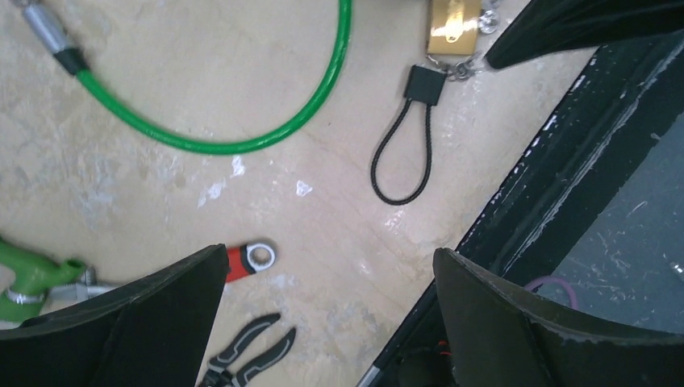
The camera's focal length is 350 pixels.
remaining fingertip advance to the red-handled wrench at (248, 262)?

About 11.0 cm along the axis.

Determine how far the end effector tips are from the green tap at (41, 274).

approx 36.8 cm

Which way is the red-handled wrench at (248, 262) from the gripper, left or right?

Looks like left.

